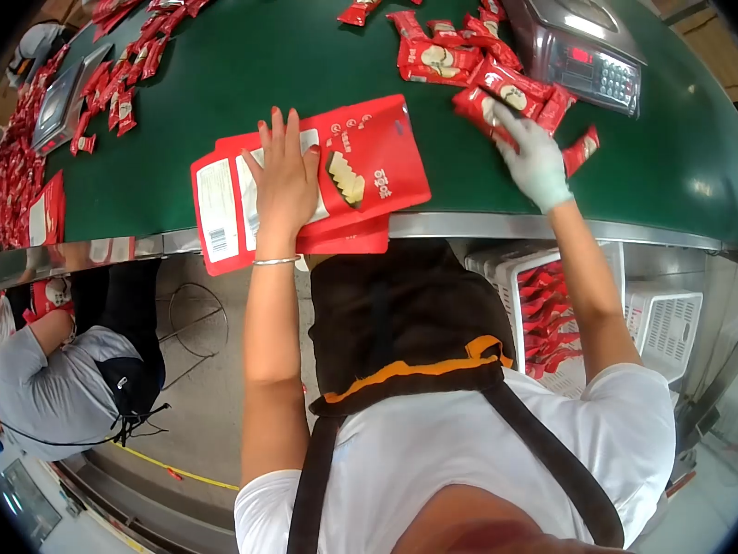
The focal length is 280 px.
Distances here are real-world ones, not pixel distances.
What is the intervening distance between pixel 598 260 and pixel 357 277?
0.405 meters

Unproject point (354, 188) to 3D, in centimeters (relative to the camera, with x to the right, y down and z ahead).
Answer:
(-1.8, -11.1, 34.4)

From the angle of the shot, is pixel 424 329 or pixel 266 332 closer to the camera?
pixel 266 332

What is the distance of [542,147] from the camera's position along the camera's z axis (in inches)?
11.79

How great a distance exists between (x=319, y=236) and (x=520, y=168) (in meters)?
0.308

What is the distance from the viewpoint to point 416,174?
330 millimetres

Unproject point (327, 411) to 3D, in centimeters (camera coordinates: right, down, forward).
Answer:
(-4.7, 14.9, 28.8)

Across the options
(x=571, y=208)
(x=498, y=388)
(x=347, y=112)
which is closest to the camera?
(x=498, y=388)

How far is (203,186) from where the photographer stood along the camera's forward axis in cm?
40.0

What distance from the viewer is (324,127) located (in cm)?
37.5

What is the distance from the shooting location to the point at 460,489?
0.161m

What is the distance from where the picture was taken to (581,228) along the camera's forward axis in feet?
1.001

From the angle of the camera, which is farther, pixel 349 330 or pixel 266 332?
pixel 349 330

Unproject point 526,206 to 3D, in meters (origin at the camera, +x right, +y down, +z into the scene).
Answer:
(0.253, -0.113, 0.396)

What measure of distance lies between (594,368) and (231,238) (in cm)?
54.9

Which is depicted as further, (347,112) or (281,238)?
(347,112)

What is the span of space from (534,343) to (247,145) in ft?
3.497

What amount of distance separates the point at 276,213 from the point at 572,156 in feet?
1.576

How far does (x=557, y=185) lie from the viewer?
31.1 centimetres

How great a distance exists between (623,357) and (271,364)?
1.466 feet

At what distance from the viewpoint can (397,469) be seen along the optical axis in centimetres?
20.0

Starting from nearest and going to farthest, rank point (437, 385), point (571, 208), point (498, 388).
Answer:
point (498, 388) < point (437, 385) < point (571, 208)

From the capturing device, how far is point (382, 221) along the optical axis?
1.331 feet
